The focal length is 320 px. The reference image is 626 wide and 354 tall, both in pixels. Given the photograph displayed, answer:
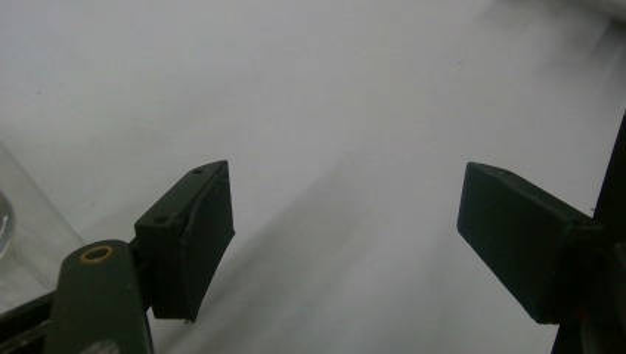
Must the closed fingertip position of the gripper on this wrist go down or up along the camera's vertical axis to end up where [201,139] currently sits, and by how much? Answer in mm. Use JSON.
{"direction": "up", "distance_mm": 24}

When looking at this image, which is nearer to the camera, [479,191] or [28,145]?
[479,191]

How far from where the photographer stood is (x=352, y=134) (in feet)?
0.563

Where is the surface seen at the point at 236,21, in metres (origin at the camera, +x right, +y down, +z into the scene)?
(-0.045, -0.095, 0.194)

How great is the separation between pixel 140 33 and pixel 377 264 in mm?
174

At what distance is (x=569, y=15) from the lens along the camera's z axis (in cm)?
28.0

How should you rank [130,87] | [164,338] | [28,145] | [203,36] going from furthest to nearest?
1. [203,36]
2. [130,87]
3. [28,145]
4. [164,338]

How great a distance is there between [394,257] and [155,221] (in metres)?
0.108

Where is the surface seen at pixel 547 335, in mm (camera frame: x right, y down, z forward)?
(104, 71, 141)

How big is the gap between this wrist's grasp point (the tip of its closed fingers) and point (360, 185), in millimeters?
48

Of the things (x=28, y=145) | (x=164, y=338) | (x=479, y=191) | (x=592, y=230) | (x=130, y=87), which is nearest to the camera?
(x=592, y=230)

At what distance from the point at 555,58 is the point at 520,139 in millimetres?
104

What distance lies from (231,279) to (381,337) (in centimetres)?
6.4

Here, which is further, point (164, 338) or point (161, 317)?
point (164, 338)

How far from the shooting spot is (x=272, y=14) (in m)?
0.204

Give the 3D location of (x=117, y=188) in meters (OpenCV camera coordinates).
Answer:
(-0.082, 0.005, 0.134)

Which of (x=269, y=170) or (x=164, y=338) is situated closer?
(x=164, y=338)

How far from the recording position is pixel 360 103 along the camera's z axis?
0.183 metres

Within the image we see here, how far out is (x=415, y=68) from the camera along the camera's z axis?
0.208 meters

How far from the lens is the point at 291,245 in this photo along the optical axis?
13.7cm

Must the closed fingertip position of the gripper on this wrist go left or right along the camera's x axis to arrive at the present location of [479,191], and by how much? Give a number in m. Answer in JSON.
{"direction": "right", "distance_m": 0.037}

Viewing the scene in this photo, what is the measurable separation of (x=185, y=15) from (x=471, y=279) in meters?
0.210

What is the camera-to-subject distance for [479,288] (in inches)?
5.70

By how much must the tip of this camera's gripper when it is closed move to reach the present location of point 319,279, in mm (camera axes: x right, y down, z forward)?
(-7, 36, 21)

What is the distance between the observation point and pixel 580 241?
0.065 m

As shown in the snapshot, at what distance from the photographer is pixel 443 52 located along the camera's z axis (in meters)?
0.222

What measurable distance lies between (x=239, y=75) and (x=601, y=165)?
8.98 inches
